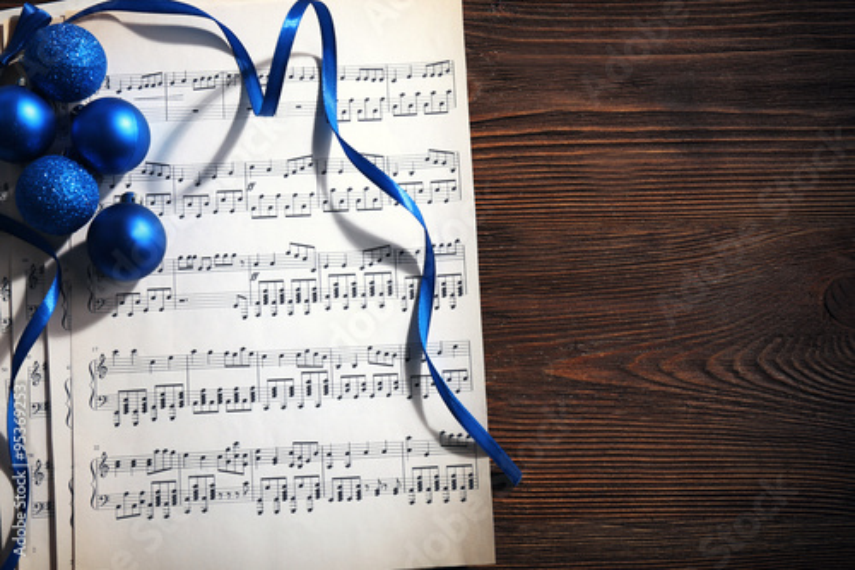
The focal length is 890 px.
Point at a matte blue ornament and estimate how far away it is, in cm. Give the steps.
Location: (125, 240)
Edges: (125, 194), (127, 279)
Apparent span = sqrt((127 - 125)**2 + (279 - 194)**2) = 85 px
True span ~ 4.2 cm
Distance from the camera = focal length * true span / apparent span = 890 * 4.2 / 85 = 44.0 cm
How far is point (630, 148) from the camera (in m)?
0.473
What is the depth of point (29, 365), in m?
0.458
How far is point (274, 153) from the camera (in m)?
0.468
